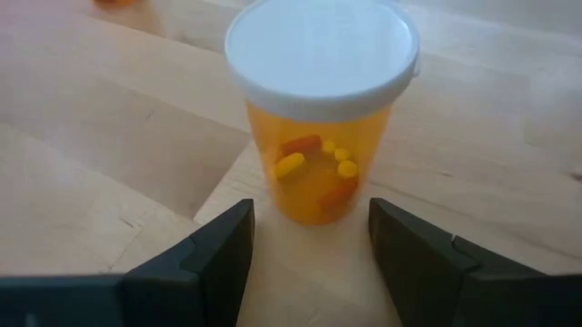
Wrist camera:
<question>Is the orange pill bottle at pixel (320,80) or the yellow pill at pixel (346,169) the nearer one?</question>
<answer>The orange pill bottle</answer>
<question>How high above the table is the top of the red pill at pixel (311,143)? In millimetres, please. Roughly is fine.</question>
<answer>53 millimeters</answer>
